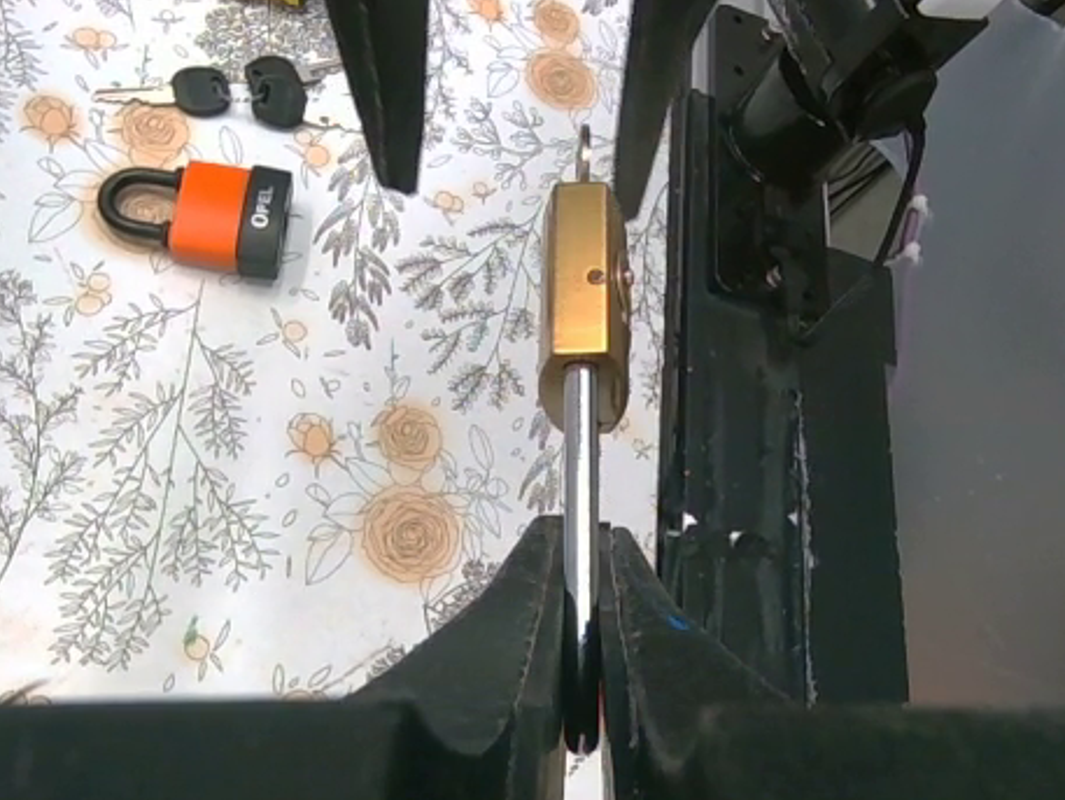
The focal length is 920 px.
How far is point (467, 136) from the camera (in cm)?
44.7
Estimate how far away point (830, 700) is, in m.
0.409
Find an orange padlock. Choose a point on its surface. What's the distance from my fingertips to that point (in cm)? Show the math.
Where the fingertips would meet: pixel (583, 543), depth: about 14.9 cm
Orange padlock: pixel (229, 220), depth: about 36.3 cm
Forward = object depth - fingertip depth = 36.3 - 14.9 = 21.4 cm
Right of the fingertips: about -14.3 cm
Down from the fingertips: about -10.3 cm
Distance = sqrt(forward^2 + right^2 + down^2) = sqrt(21.4^2 + (-14.3)^2 + (-10.3)^2) = 27.7 cm
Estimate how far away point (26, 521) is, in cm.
31.9
